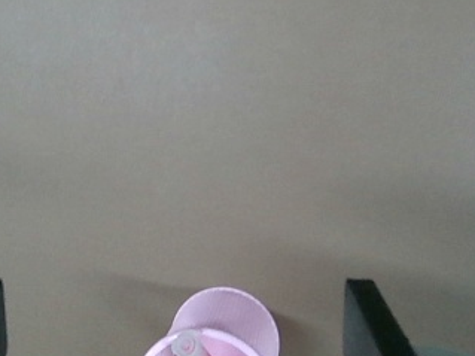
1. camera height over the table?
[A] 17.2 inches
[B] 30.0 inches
[A]
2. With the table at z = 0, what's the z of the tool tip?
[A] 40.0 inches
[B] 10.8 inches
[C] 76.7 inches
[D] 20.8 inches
[B]
